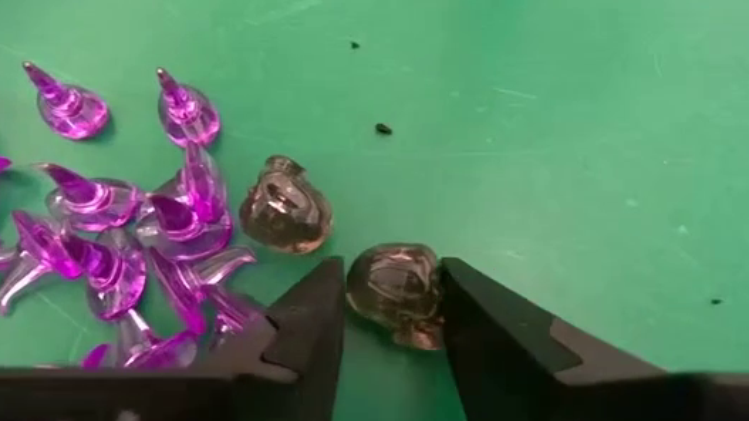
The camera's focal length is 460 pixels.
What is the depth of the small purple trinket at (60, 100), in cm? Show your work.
True size ≈ 1.3 cm
Edge pixels: (49, 125), (69, 84)
Size in pixels = √((69 − 49)² + (125 − 84)²) = 46 px
Depth = focal length × true size / size in pixels = 460 × 1.3 / 46 = 13.0 cm
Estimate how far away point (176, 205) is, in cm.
11.8
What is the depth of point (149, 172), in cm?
12.6
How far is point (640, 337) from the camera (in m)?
0.109
